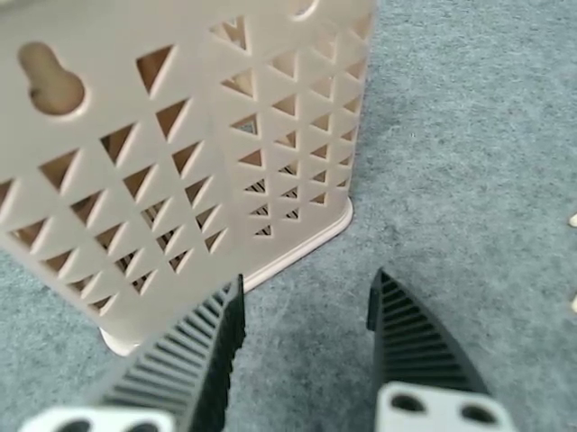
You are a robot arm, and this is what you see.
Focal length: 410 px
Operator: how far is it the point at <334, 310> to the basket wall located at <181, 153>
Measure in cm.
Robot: about 10.2 centimeters
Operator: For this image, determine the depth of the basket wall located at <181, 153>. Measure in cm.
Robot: about 11.8 centimeters
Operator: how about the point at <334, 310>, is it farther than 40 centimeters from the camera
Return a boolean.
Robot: false
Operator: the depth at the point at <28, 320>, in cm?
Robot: about 18.7 centimeters
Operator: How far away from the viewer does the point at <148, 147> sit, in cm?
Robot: about 10.9 centimeters
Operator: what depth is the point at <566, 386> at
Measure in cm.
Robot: about 16.0 centimeters
